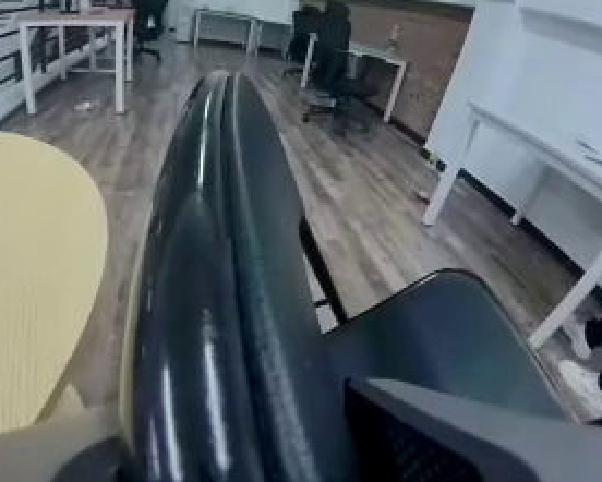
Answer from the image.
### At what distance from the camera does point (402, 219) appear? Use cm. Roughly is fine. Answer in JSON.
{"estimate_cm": 198}

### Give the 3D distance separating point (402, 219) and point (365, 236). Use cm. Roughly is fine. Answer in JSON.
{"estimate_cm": 39}

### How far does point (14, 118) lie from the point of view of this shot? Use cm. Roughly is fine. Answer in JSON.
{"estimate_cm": 198}

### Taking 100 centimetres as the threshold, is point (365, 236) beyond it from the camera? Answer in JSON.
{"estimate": true}

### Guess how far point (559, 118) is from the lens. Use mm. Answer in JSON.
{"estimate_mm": 1924}

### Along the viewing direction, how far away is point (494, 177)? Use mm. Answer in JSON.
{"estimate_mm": 2521}

